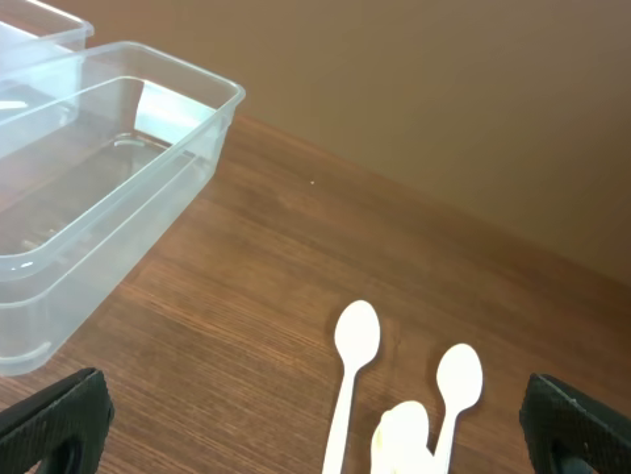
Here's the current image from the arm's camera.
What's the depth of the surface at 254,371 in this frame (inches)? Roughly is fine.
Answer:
11 in
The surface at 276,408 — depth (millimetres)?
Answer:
275 mm
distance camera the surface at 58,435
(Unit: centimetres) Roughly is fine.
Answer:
8 cm
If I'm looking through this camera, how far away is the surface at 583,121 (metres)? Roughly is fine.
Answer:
0.53 m
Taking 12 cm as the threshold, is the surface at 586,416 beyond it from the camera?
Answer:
no
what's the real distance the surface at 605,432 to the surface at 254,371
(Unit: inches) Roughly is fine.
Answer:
10 in
